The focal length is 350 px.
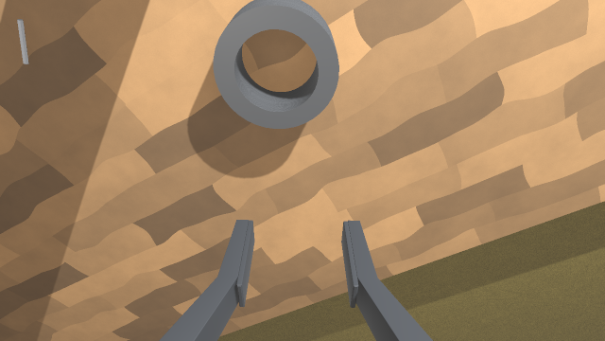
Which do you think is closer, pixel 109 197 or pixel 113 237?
pixel 109 197

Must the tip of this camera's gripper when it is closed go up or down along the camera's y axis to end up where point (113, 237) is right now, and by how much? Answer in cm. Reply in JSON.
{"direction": "down", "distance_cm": 7.2}

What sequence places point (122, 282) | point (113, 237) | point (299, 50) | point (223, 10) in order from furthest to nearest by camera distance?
point (122, 282) > point (113, 237) > point (299, 50) > point (223, 10)

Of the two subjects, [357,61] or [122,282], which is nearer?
[357,61]

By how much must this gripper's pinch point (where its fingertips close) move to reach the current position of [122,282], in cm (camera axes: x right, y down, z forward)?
(-29.1, 15.5, 41.9)

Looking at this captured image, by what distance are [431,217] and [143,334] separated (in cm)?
56.8

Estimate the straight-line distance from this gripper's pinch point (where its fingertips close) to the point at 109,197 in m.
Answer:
0.407

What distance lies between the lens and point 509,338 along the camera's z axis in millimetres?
1878

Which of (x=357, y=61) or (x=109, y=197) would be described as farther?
(x=109, y=197)

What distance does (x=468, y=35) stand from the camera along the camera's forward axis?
340 millimetres

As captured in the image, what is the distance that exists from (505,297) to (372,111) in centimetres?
170.0

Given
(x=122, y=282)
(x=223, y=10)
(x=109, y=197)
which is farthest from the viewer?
(x=122, y=282)

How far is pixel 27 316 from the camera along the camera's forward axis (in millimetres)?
622

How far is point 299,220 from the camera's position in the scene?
485mm

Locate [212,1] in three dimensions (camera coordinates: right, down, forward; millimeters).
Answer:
(-84, -157, 323)

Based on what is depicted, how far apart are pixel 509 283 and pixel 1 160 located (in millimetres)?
1849

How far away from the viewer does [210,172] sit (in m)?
0.437

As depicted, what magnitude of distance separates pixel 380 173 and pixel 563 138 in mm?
215

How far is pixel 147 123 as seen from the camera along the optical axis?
39.7 centimetres

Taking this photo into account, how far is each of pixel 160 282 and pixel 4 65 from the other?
1.192 ft

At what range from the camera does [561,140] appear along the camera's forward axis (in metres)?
0.409

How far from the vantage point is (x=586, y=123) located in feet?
1.299

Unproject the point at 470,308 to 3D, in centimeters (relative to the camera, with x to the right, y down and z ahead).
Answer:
(83.4, 68.0, 171.5)

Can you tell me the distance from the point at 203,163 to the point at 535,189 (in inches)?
16.81

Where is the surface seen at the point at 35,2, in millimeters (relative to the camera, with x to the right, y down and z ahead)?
(-249, -156, 324)

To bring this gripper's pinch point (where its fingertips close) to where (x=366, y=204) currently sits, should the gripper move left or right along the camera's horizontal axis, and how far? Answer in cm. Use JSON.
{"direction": "right", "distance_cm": 8.8}

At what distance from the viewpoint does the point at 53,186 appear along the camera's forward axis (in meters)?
0.451
